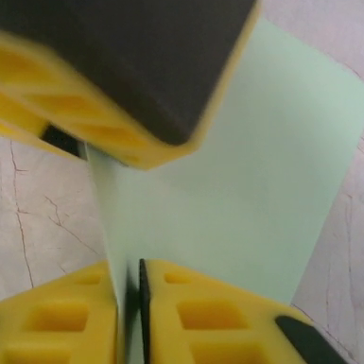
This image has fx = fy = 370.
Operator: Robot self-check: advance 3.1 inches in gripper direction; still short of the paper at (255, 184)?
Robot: No
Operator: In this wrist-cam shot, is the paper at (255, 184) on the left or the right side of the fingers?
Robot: Right
